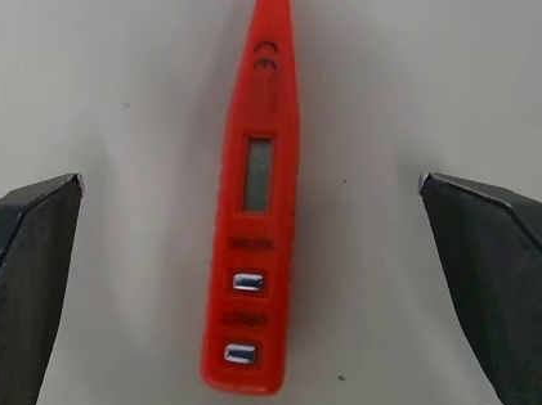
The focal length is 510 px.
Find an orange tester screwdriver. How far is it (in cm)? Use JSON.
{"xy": [254, 190], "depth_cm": 10.7}
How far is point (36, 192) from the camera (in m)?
0.086
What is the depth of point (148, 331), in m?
0.113
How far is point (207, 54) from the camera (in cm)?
12.9
